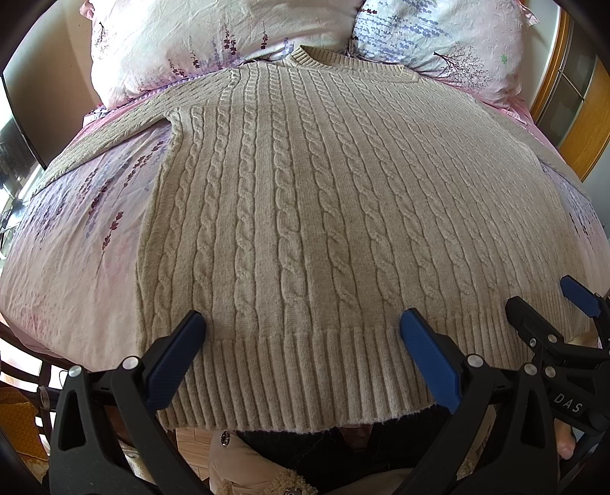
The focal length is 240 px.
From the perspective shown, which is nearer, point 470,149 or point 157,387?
point 157,387

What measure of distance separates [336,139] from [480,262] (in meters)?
0.148

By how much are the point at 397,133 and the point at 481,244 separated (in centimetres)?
13.0

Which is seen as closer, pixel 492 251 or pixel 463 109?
pixel 492 251

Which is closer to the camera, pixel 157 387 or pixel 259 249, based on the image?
pixel 157 387

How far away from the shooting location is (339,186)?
151mm

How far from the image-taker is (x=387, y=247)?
0.130m

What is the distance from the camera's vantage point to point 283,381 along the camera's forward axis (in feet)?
0.310

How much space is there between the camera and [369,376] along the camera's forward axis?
3.80 inches

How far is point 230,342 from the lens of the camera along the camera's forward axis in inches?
4.08

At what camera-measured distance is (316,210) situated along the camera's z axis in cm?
13.9

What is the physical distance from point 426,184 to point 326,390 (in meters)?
0.157

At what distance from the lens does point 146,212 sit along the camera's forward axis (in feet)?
0.455

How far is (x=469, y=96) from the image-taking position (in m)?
0.280

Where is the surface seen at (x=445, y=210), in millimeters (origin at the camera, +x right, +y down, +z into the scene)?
(103, -28, 147)

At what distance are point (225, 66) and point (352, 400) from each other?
0.474 metres

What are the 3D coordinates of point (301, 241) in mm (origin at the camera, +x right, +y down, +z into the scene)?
(-1, -4, 129)

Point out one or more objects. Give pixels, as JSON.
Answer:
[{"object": "pink floral sheet", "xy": [76, 243]}, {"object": "beige cable-knit sweater", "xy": [305, 213]}]
